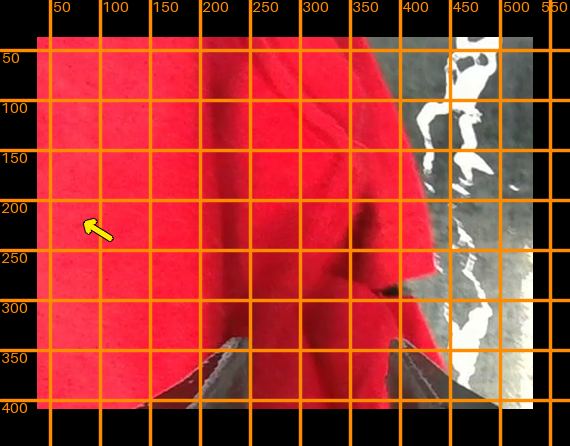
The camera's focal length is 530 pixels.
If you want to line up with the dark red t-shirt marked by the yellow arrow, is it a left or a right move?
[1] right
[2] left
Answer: [2] left
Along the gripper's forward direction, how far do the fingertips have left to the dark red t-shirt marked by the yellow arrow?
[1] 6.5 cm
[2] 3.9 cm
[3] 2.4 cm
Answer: [2] 3.9 cm
